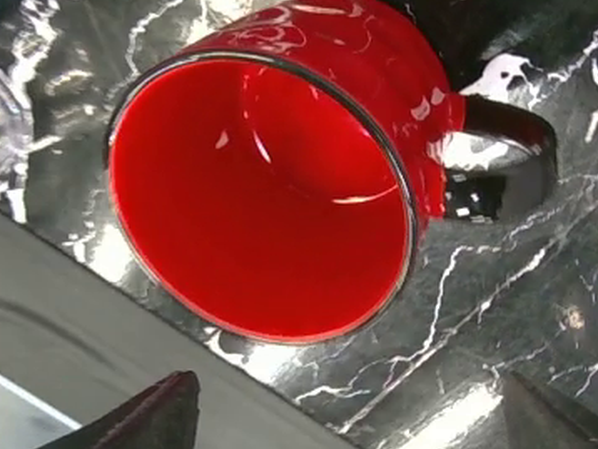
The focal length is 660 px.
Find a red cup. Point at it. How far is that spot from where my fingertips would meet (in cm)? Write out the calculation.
Where the fingertips would meet: pixel (347, 388), depth ≈ 14.9 cm
Red cup: pixel (279, 179), depth ≈ 25.1 cm
Ahead = object depth - fingertip depth = 25.1 - 14.9 = 10.2 cm
Right of the fingertips ≈ -2.7 cm
Down from the fingertips ≈ -6.7 cm
Total distance = √(ahead² + right² + down²) = √(10.2² + (-2.7)² + (-6.7)²) = 12.5 cm
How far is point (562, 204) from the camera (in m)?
0.240
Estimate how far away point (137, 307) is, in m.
0.330
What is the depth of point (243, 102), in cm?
23.6
